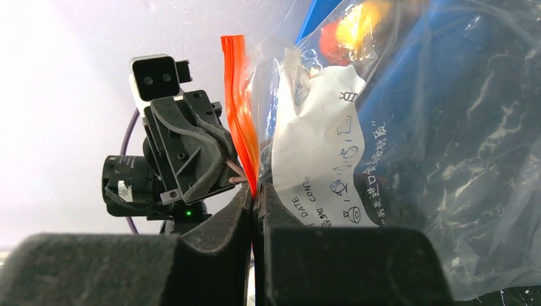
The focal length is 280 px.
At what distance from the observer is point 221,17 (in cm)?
57.2

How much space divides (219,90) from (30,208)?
0.517m

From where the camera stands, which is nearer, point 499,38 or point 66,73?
point 499,38

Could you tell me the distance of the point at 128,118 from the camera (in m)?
0.605

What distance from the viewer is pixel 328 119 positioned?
0.493 feet

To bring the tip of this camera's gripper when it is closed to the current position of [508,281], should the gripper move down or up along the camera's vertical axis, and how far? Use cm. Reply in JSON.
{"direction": "down", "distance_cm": 10.5}

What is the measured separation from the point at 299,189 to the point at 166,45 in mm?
533

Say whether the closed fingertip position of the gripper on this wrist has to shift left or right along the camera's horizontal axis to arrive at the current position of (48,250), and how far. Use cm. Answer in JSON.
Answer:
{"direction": "left", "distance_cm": 1.7}

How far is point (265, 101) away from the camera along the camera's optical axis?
0.145 metres

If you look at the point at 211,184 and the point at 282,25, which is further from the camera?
the point at 282,25

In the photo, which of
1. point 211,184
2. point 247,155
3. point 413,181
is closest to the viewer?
point 247,155

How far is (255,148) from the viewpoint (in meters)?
0.136

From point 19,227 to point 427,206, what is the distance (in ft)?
2.757

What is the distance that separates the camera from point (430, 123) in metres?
0.276

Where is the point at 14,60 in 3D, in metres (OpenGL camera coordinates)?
(-0.483, 0.179, -0.516)

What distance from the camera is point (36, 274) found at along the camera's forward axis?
0.098ft

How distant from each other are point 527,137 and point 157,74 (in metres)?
0.352

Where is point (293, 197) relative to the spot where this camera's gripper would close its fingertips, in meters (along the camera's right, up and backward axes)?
(0.021, -0.006, -0.005)

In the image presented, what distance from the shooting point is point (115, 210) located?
12.21 inches

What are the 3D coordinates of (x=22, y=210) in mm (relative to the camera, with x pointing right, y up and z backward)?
(-571, -126, -630)

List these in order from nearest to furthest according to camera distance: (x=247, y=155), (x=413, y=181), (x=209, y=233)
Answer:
1. (x=209, y=233)
2. (x=247, y=155)
3. (x=413, y=181)

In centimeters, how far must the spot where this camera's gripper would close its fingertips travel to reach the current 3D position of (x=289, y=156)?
2.5

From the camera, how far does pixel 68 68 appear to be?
54.0cm

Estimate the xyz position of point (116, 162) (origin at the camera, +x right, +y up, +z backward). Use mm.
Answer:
(-170, -7, -303)

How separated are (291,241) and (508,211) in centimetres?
30.6

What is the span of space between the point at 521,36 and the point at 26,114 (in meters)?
0.786

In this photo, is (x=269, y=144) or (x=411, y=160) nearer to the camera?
(x=269, y=144)
